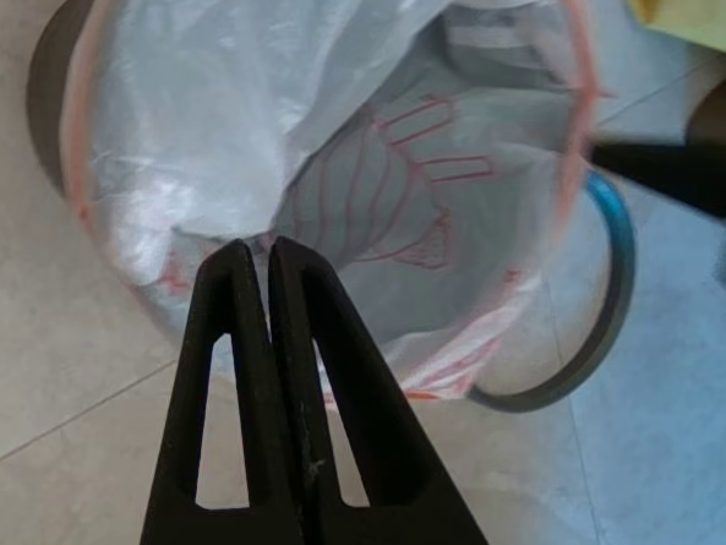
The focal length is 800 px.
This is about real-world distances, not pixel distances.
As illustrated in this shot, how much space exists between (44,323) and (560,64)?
39.6cm

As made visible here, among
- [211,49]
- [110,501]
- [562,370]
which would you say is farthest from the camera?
[562,370]

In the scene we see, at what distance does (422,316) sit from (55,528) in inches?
15.88

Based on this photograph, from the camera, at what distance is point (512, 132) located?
1.372ft

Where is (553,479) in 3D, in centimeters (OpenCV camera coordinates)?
(20.4, 23.0, 93.3)

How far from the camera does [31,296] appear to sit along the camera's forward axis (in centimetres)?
56.3

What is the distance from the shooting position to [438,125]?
1.401 ft

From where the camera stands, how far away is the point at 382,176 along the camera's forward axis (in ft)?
1.416

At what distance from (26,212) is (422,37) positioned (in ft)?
1.017

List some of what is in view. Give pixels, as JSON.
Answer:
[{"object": "bin", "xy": [44, 94]}]

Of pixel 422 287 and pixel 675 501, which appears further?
pixel 675 501

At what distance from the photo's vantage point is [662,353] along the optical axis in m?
0.982

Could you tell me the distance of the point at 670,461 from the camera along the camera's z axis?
40.88 inches

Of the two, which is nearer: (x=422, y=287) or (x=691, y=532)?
(x=422, y=287)

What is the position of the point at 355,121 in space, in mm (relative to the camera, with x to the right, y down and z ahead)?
(-6, -81, 439)

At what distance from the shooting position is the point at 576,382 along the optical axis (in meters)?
0.904

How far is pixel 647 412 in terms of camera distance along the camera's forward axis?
0.992 m

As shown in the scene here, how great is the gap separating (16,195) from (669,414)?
796 mm
